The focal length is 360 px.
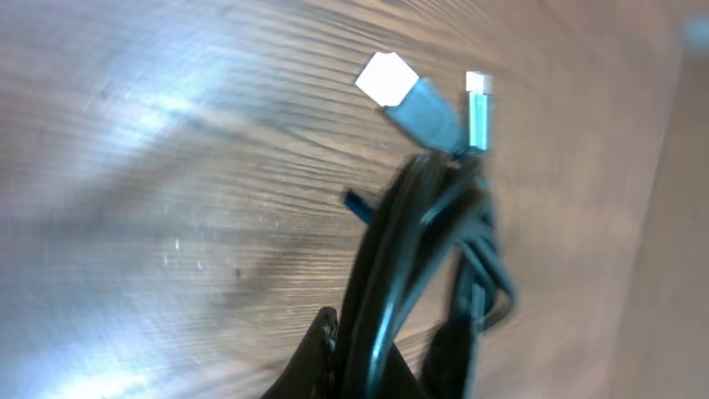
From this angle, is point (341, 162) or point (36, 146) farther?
point (341, 162)

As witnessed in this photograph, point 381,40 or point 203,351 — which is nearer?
point 203,351

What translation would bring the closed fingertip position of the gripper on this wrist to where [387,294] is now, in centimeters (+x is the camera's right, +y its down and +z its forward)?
(0.7, -1.7, -3.1)

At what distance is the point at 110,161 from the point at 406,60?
0.226 metres

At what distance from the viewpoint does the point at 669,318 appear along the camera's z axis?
0.722 meters

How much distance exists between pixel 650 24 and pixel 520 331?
56.1 centimetres

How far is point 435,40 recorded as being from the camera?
31.6 cm

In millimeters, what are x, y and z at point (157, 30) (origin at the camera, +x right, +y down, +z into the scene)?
(-107, -92, 193)

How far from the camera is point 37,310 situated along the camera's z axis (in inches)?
7.16

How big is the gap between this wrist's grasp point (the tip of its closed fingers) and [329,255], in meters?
0.191

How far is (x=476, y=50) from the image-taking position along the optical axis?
35.0 centimetres

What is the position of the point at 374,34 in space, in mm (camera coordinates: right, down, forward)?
(15, -127, 277)

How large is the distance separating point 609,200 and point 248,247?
0.641 metres

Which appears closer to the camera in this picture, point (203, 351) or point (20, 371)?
point (20, 371)

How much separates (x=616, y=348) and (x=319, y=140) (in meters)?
0.880

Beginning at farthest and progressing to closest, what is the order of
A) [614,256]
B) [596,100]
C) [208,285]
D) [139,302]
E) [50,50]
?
[614,256] > [596,100] > [208,285] > [139,302] > [50,50]

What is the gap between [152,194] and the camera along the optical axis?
204 millimetres

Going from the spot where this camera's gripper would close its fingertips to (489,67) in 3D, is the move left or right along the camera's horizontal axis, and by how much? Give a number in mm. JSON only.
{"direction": "right", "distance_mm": 137}

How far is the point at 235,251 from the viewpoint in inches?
9.41

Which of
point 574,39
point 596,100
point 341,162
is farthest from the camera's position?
point 596,100

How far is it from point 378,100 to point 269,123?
0.312 ft

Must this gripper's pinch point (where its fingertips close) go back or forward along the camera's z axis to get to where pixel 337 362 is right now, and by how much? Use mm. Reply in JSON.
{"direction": "back", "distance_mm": 31}

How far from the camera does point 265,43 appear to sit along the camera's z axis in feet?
0.750

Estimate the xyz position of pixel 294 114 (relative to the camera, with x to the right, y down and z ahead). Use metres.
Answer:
(-0.042, -0.059, 0.248)

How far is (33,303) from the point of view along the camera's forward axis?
180 mm

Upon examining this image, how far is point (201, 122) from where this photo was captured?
0.701 ft

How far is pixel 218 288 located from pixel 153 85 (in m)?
0.129
